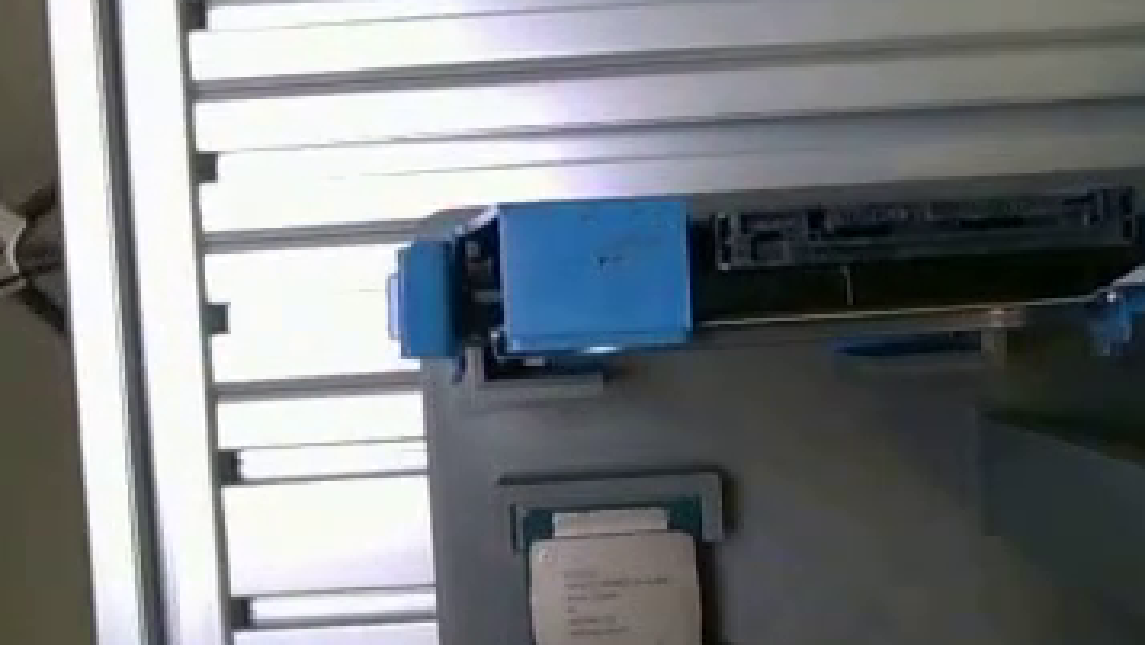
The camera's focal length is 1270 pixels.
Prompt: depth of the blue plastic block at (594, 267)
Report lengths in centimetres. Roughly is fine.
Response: 17 centimetres

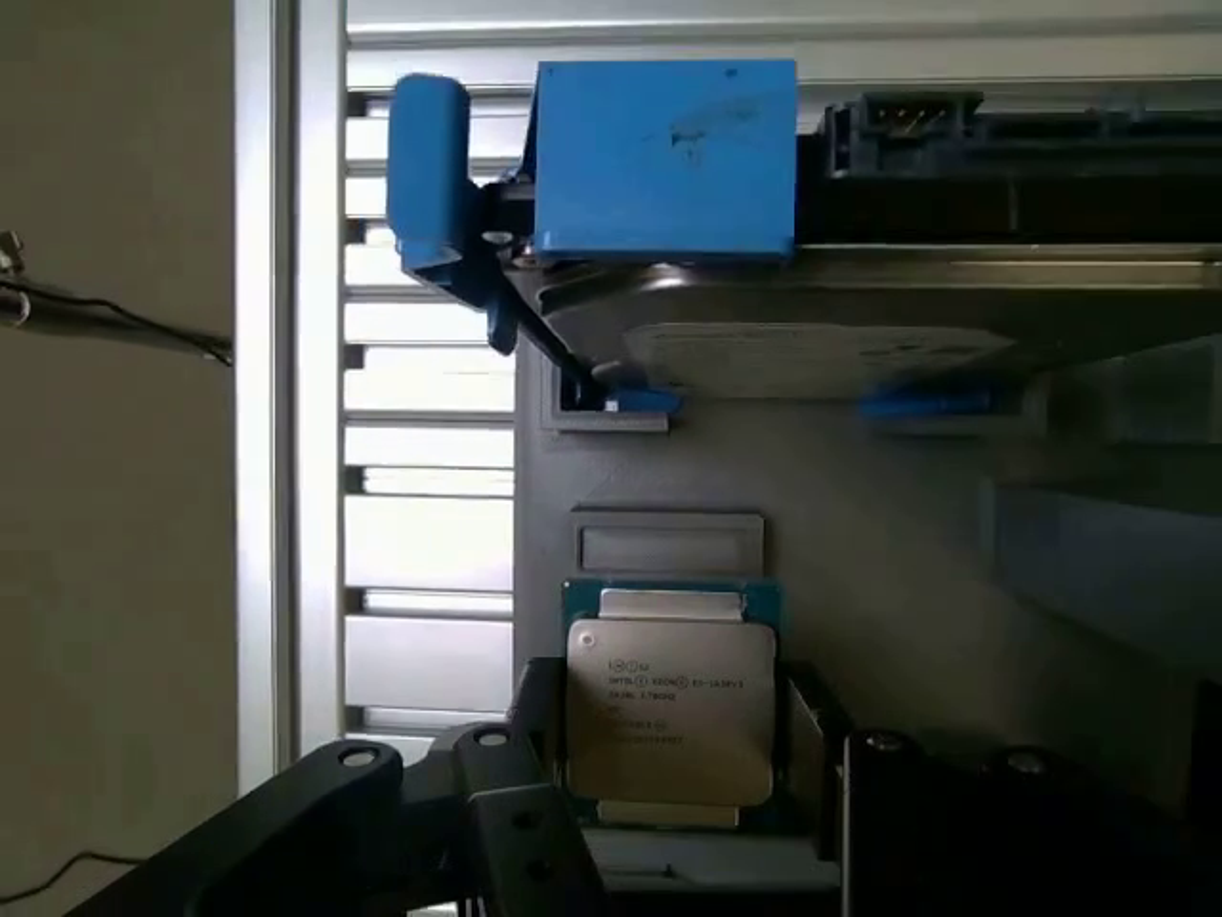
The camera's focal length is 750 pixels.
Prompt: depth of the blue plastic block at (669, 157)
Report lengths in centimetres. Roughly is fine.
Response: 7 centimetres

